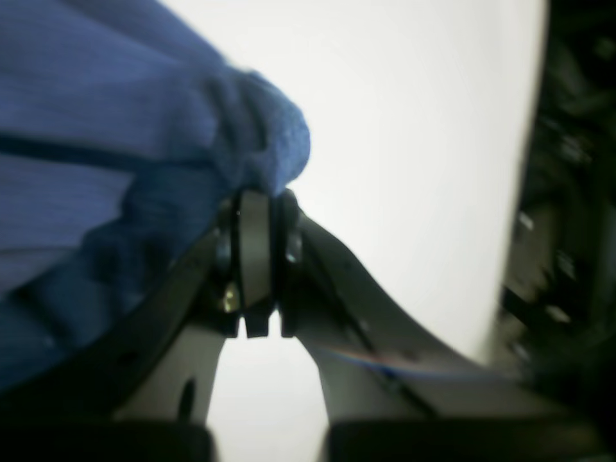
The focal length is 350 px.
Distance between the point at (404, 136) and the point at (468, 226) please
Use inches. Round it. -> 6 inches.
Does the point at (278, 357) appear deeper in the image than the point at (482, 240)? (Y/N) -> N.
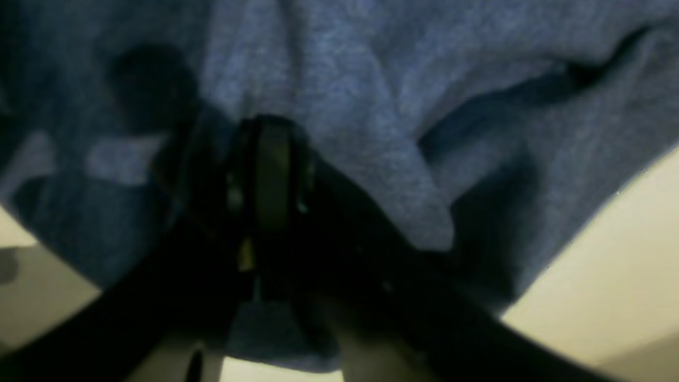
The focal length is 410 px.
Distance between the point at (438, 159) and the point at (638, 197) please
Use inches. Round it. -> 4 inches.
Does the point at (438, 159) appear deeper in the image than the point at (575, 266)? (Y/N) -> N.
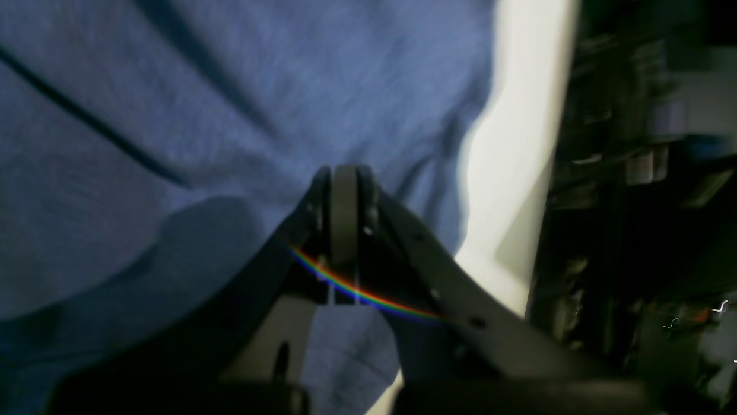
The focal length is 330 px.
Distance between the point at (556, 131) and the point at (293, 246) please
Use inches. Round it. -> 23 inches.
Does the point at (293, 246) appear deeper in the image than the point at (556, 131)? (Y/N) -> N.
